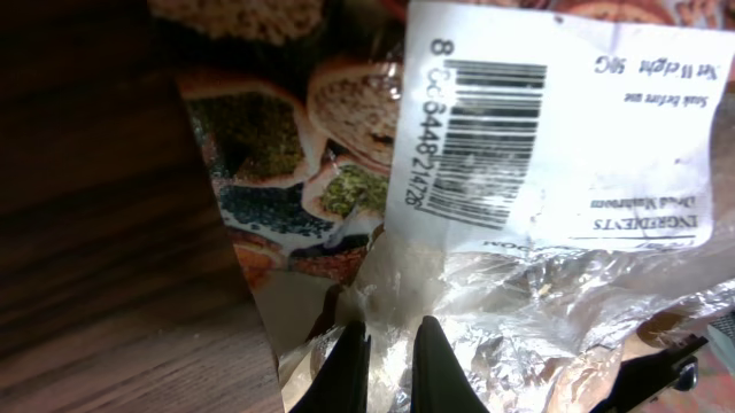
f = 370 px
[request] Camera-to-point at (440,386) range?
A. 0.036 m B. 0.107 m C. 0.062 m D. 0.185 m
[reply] C
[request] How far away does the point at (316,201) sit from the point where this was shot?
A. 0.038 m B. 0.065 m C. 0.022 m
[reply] B
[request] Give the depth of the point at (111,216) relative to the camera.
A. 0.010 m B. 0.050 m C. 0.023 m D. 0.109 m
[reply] B
